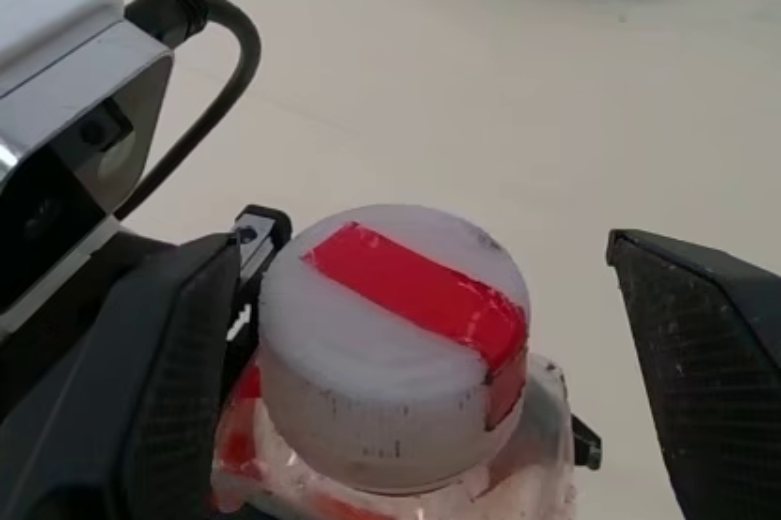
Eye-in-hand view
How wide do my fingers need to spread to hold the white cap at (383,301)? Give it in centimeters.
approximately 3.6cm
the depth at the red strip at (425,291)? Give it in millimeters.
approximately 104mm
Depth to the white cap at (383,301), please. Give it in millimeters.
approximately 103mm
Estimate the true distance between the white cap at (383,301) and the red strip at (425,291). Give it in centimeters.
approximately 0.6cm
